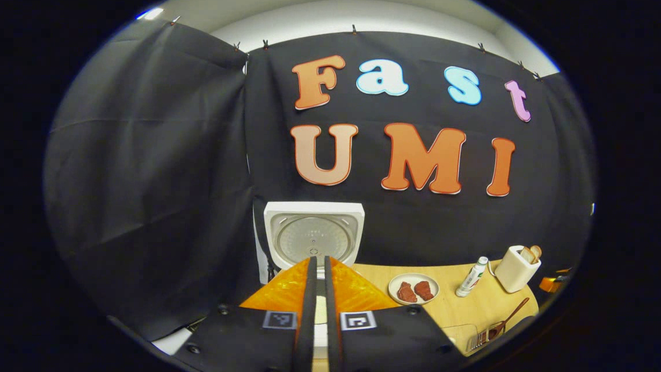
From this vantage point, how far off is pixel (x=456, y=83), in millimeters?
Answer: Approximately 581 mm.
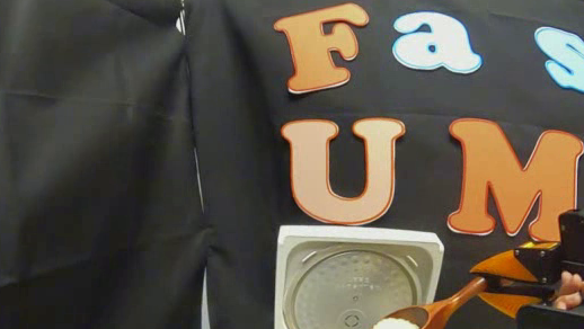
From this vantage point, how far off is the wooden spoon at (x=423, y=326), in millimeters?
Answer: Approximately 298 mm.
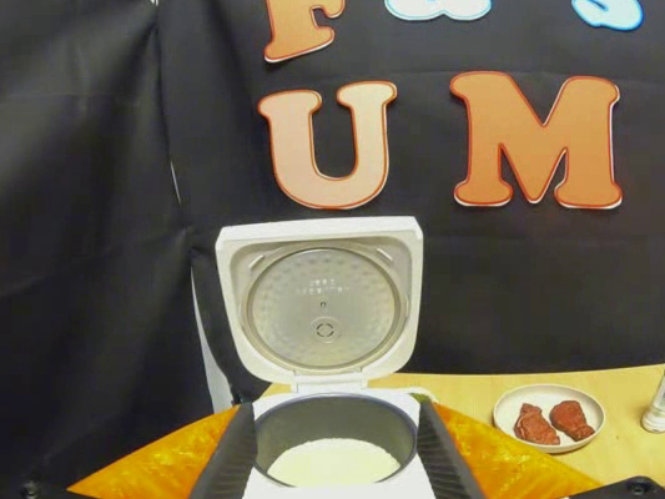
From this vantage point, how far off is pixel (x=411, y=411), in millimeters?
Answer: Approximately 417 mm.
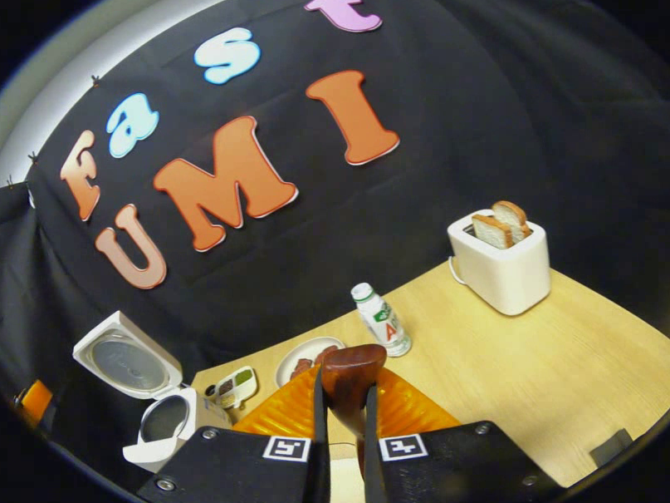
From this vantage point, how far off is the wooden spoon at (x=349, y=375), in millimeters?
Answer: Approximately 108 mm.
